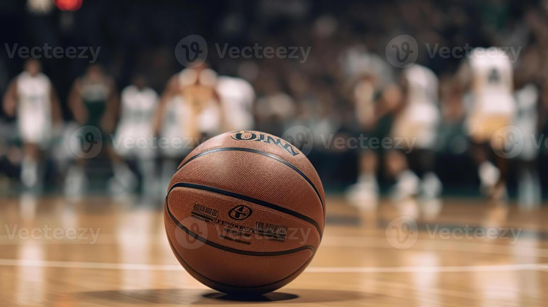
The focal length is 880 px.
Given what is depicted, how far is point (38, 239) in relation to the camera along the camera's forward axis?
23.0ft

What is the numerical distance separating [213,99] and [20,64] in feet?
29.9

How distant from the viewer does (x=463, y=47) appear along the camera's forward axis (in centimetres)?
1746

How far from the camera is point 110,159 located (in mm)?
20608

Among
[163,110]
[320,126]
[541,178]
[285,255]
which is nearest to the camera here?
[285,255]

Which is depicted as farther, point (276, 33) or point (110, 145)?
point (276, 33)

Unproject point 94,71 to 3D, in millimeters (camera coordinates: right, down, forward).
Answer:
(-3296, -1508, 16095)

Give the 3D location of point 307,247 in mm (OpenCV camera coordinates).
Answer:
(157, 444, 4136)

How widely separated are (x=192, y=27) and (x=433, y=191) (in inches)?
417

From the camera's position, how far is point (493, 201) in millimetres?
12852

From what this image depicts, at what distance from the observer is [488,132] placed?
13.4m

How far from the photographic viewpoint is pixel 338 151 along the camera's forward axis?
17938 millimetres

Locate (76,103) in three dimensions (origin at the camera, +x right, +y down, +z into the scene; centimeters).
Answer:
(-360, -91, 1600)

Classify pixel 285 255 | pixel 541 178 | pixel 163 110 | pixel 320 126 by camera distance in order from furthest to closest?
pixel 320 126, pixel 541 178, pixel 163 110, pixel 285 255

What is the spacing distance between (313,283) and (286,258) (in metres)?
0.80

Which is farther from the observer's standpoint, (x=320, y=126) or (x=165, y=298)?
(x=320, y=126)

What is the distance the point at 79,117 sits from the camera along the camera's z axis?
1620 cm

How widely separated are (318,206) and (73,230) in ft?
13.8

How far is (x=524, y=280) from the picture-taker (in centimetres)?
505

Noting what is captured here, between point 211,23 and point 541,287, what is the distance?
62.4 ft

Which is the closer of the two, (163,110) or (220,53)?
(163,110)

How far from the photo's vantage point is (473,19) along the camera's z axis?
1799 cm

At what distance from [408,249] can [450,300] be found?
2483mm
